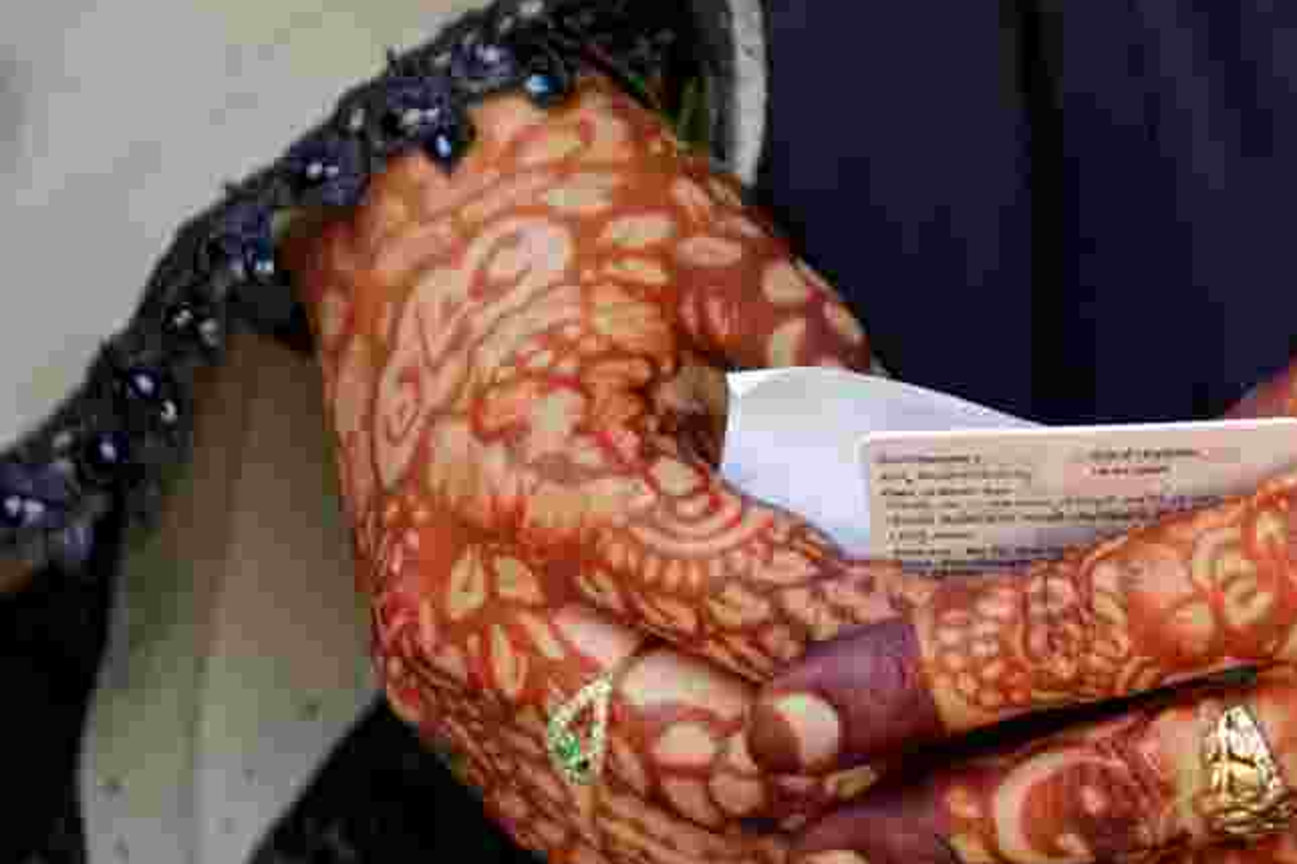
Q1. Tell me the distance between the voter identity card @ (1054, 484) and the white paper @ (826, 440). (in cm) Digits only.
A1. 4.7

